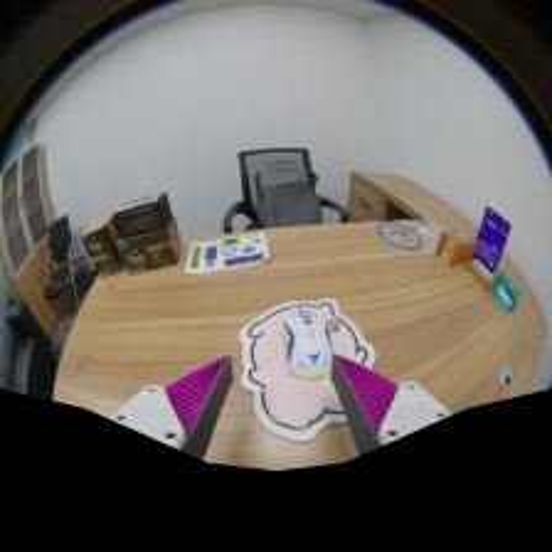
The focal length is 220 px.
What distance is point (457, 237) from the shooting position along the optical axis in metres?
0.430

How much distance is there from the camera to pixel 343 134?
1384 millimetres

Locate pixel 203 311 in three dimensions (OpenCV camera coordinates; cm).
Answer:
(-13.4, 6.6, 37.7)

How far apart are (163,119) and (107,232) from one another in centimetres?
130.9

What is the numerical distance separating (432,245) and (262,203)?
0.848 metres

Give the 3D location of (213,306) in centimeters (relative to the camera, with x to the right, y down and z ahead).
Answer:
(-11.7, 5.8, 38.6)

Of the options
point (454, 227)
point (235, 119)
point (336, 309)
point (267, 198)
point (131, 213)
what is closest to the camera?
point (336, 309)

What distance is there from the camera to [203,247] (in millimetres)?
545

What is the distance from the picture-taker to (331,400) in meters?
0.230

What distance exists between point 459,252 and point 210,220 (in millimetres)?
1685

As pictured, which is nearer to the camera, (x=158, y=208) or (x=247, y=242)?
(x=158, y=208)

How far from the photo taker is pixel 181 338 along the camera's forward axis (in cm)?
32.9

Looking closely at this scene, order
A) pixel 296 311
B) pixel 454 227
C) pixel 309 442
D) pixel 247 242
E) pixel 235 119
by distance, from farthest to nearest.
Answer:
pixel 235 119 → pixel 454 227 → pixel 247 242 → pixel 296 311 → pixel 309 442

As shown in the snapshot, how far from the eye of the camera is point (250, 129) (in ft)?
4.247

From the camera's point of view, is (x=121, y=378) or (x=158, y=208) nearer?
(x=121, y=378)

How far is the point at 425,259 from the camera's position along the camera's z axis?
1.557ft

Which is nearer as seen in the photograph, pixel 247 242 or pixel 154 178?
pixel 247 242

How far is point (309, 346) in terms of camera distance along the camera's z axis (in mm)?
264

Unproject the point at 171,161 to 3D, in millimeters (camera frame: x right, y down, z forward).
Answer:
(-796, -863, 1323)

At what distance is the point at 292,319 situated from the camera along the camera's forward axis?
0.299 m

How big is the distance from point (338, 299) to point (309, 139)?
1488mm

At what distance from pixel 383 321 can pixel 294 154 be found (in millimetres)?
1180

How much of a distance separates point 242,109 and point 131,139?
89.2cm
